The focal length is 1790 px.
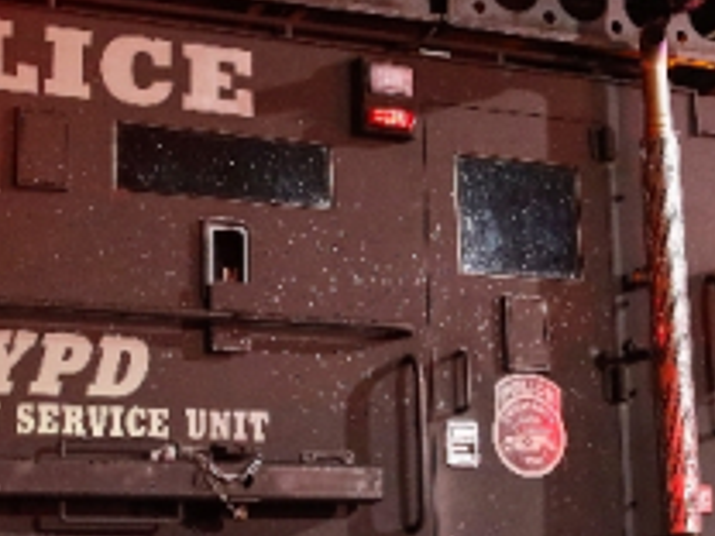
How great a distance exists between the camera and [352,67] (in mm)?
6584

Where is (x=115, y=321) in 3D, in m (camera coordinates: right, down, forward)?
(-0.80, 0.18, 5.94)

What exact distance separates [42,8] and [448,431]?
203cm

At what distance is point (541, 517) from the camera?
6.46 meters

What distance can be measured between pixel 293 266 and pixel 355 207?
0.34 m

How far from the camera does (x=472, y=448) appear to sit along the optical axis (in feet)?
21.0

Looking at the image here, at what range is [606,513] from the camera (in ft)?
21.6

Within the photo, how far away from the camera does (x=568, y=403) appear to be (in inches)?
260

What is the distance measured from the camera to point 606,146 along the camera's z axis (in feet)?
22.9

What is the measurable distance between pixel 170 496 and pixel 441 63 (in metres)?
2.04

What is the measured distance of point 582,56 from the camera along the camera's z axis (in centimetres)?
709

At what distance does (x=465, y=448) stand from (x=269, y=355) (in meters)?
0.81

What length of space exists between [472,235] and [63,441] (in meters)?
1.76

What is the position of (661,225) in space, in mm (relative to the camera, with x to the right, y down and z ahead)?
(1170, -165, 6837)

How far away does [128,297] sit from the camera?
5.97 meters

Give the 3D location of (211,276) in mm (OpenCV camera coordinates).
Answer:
(-494, 30, 6097)

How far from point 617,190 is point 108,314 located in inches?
84.6

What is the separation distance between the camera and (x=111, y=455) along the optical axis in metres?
5.78
